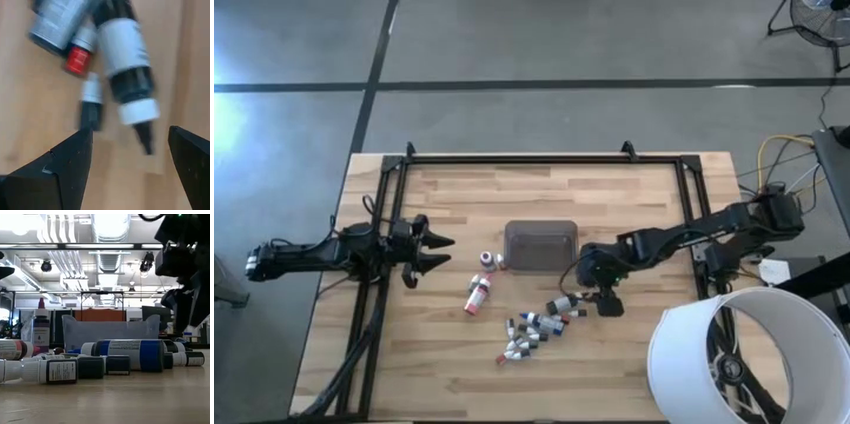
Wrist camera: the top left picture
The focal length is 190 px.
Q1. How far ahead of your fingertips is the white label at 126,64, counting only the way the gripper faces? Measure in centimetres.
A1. 4 cm

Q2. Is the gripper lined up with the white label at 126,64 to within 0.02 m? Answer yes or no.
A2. no

